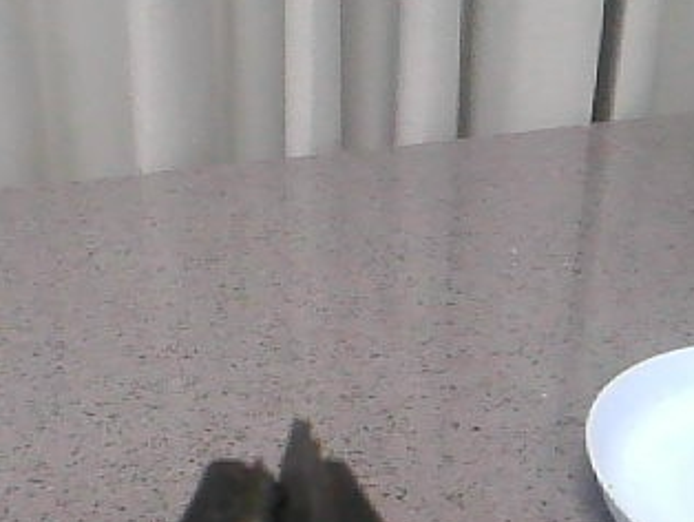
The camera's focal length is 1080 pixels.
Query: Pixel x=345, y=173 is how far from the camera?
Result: 74.5 cm
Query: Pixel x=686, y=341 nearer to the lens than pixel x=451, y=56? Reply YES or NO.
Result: YES
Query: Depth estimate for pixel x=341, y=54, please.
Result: 76.9 cm
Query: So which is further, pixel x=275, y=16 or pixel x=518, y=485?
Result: pixel x=275, y=16
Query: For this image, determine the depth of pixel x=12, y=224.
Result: 65.6 cm
